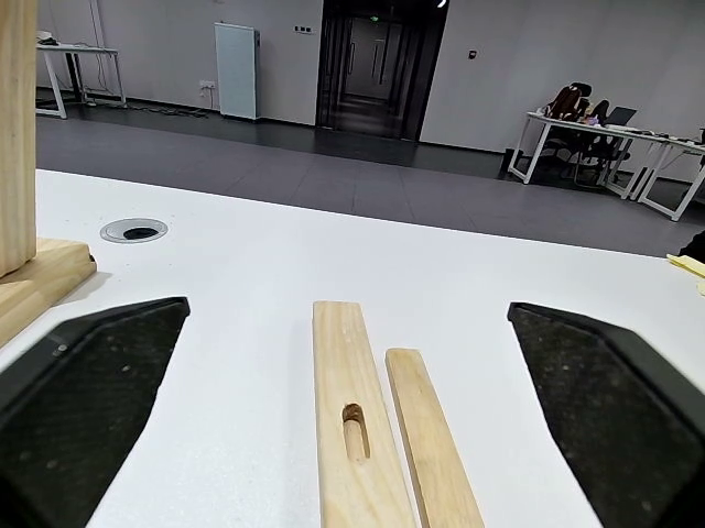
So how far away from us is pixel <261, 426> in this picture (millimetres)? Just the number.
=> 176
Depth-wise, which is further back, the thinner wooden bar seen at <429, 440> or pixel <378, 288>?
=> pixel <378, 288>
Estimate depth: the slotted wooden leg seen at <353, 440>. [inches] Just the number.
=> 6.3
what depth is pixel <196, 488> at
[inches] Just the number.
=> 5.8
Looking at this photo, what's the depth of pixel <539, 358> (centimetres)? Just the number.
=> 8.3
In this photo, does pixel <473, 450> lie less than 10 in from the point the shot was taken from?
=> yes
